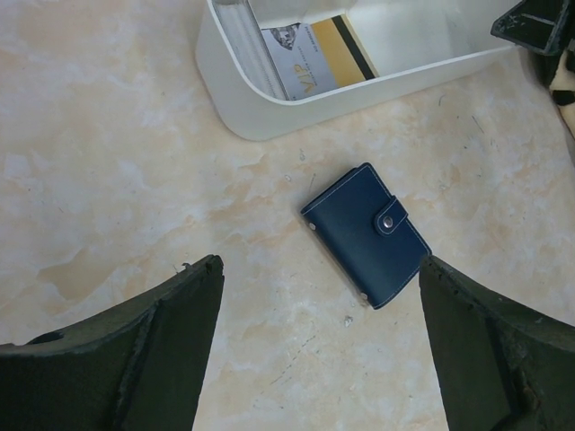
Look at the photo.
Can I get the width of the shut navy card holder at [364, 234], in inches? 4.2 inches
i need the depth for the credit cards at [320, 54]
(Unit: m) 0.353 metres
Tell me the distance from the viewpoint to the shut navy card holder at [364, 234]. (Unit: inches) 12.7 inches
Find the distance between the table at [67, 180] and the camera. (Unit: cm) 25.6 centimetres
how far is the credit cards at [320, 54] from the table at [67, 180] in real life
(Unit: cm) 23.0 centimetres
